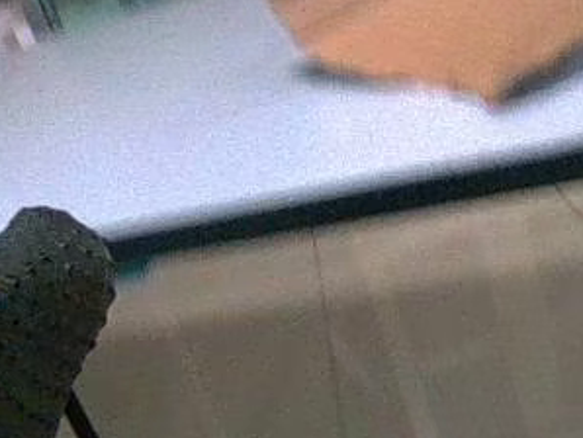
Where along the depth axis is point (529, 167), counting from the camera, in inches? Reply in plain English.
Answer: The range from the camera to point (529, 167) is 10.8 in.
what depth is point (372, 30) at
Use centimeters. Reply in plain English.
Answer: The estimated depth of point (372, 30) from the camera is 40.9 cm.
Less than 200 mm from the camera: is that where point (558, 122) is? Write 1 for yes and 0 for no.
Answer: 0
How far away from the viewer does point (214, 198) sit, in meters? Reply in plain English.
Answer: Point (214, 198) is at a depth of 0.312 m.
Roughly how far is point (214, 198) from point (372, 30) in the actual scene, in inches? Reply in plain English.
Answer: The straight-line distance between point (214, 198) and point (372, 30) is 6.0 in.
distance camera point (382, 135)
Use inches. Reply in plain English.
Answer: Point (382, 135) lies at roughly 12.3 in from the camera.
